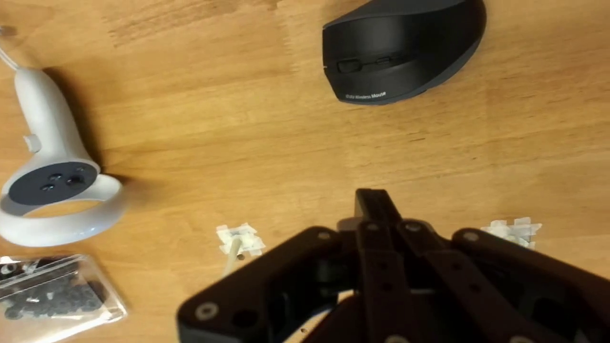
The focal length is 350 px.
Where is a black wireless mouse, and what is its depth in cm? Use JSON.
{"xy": [401, 43], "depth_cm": 21.2}
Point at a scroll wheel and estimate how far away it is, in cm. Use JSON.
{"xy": [350, 65], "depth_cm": 23.0}
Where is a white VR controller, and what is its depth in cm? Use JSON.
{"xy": [60, 177], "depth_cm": 30.5}
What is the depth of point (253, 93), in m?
0.278
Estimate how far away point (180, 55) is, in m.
0.269
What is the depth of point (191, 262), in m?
0.390
